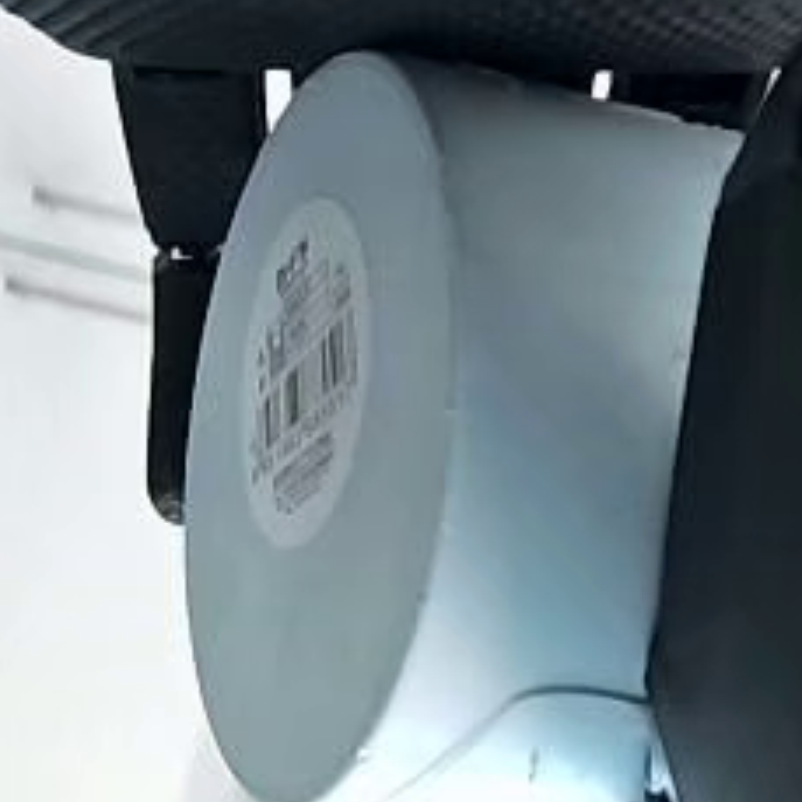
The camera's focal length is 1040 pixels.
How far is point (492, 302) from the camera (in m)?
0.071
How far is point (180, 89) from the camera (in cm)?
11.7
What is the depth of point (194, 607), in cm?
10.5
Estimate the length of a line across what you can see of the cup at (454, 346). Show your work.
Physical span ≈ 5.6 cm
Edges: (386, 800), (495, 80)
Span in the image = √((495 - 386)² + (800 - 80)²) = 728 px
